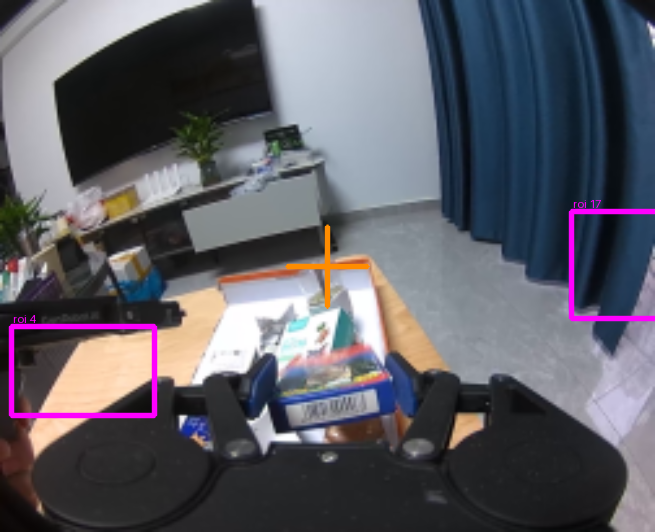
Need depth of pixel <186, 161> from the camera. 152.0 cm
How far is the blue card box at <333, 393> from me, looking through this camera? 11.2 cm
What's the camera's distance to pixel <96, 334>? 11.4 cm
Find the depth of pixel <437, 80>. 127.1 cm
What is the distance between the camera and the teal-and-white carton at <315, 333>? 28.8 cm
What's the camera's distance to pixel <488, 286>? 106.6 cm
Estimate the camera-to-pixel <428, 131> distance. 158.6 cm
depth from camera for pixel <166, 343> 41.3 cm
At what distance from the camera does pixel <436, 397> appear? 8.1 cm
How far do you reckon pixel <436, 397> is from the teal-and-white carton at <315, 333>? 21.2 cm
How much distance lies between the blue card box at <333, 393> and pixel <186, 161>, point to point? 181.2 cm
